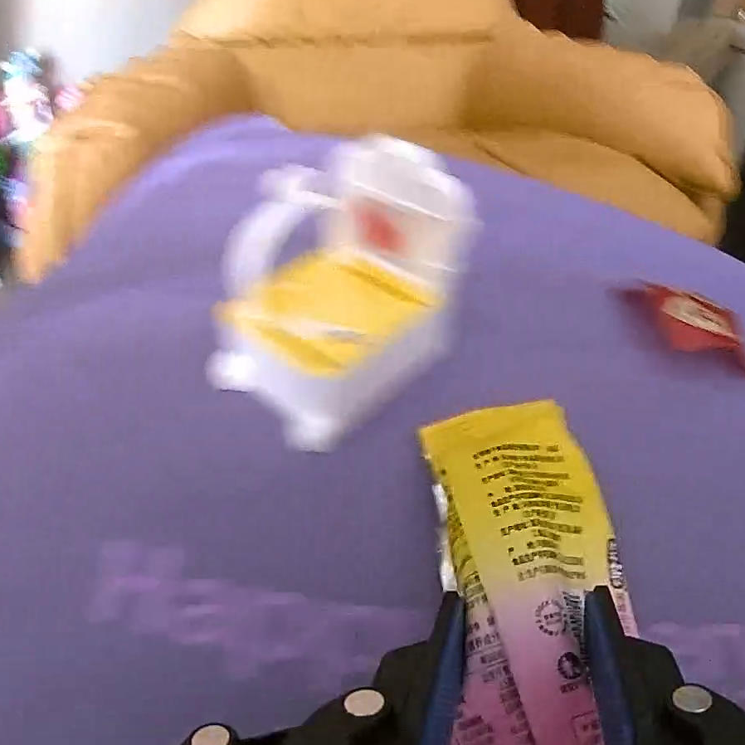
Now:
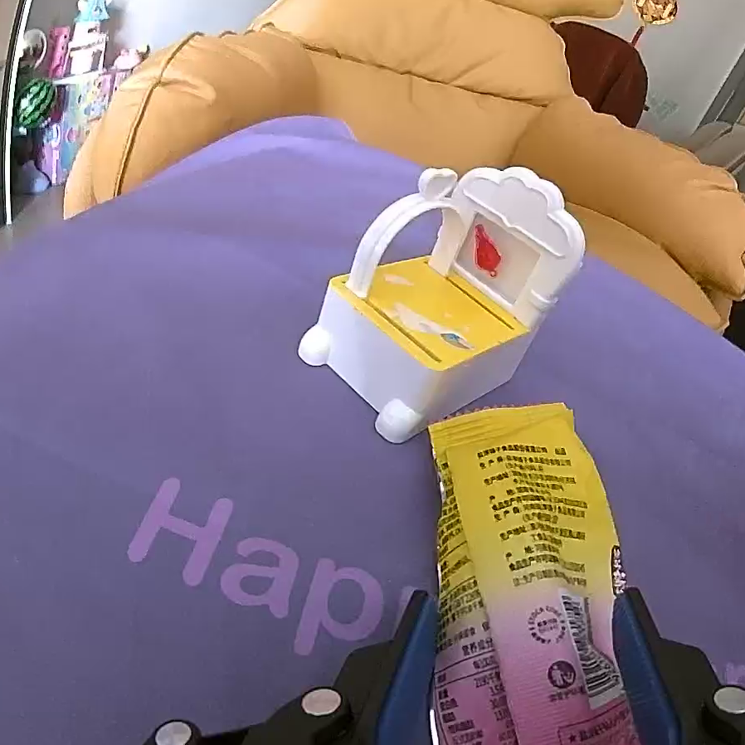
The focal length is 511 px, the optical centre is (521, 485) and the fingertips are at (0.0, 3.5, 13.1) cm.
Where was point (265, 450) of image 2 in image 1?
[200, 491]
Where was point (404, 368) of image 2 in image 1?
[304, 381]
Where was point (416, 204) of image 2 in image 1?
[286, 208]
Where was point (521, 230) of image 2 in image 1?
[402, 202]
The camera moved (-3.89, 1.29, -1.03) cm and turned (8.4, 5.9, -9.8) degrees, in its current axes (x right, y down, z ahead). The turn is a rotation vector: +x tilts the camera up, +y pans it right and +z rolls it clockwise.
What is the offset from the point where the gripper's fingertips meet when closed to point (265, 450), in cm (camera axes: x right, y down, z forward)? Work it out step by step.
Same point in image 1: (200, 491)
Lens distortion: too large to triangulate
Estimated depth ≈ 13.5 cm
Right of the camera ≈ -7.5 cm
Down from the camera ≈ -1.0 cm
Offset = (right, down, depth) - fingertips = (-7.5, -1.0, 13.5) - (0.0, 3.5, 13.1) = (-7.5, -4.5, 0.4) cm
Is that point where the fingertips would close? no
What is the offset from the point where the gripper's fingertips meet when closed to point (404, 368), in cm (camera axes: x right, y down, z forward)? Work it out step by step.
Same point in image 1: (304, 381)
Lens distortion: too large to triangulate
Estimated depth ≈ 14.9 cm
Right of the camera ≈ -3.6 cm
Down from the camera ≈ -3.5 cm
Offset = (right, down, depth) - fingertips = (-3.6, -3.5, 14.9) - (0.0, 3.5, 13.1) = (-3.6, -7.0, 1.8) cm
Is that point where the fingertips would close? no
